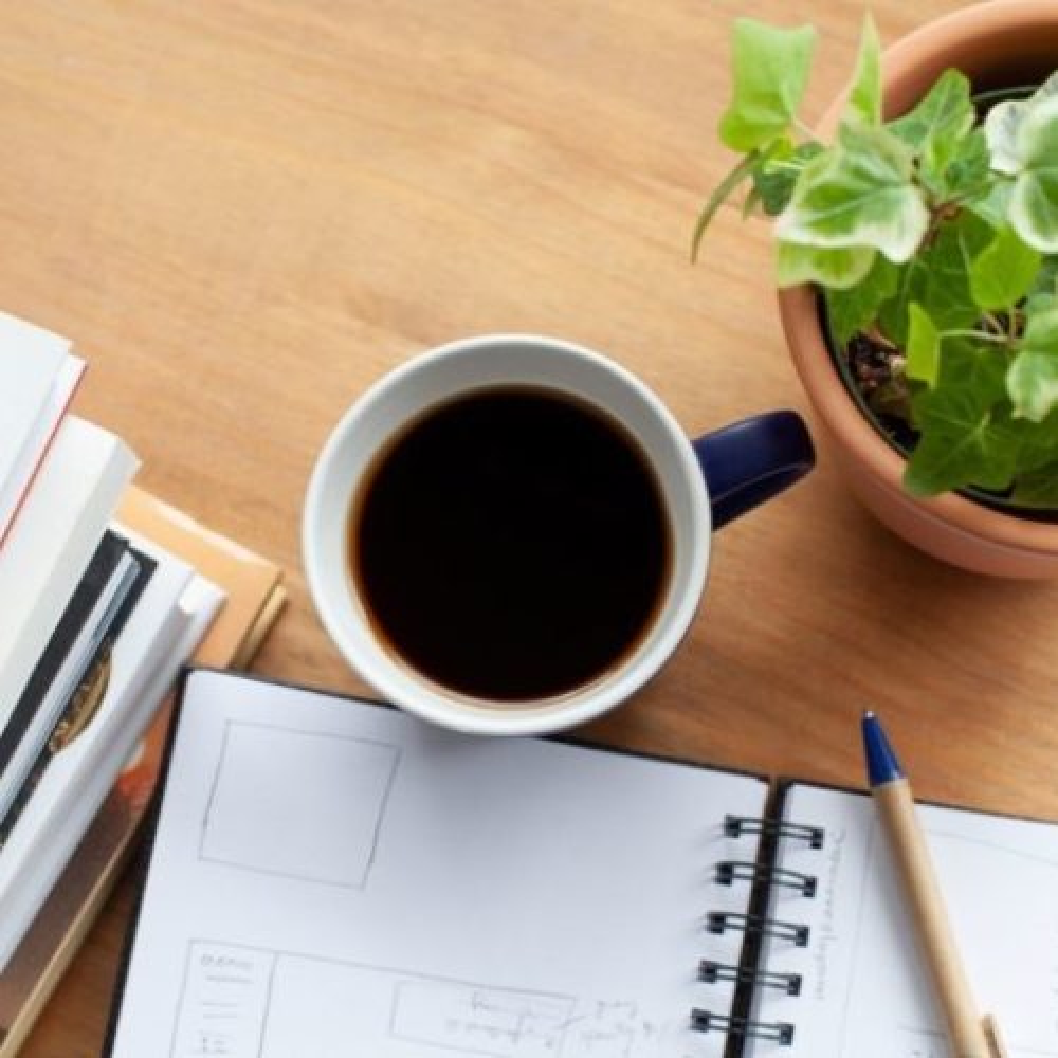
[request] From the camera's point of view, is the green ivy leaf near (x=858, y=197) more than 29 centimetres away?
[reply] yes
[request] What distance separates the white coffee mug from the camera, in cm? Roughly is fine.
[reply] 62 centimetres
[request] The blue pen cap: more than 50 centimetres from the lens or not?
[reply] yes
